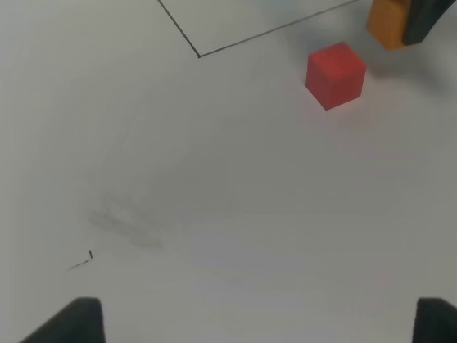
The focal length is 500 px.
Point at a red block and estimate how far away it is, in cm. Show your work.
Location: (336, 74)
Opposite edges: (306, 87), (364, 63)
Apparent span = sqrt((364 - 306)^2 + (87 - 63)^2) = 63 px
True span ≈ 5.9 cm
Distance from the camera = focal length * true span / apparent span = 500 * 5.9 / 63 = 46.8 cm
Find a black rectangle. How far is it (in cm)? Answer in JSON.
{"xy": [198, 54], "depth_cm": 52.6}
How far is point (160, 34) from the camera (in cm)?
54.8
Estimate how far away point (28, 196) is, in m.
0.429
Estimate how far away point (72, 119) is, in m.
0.480
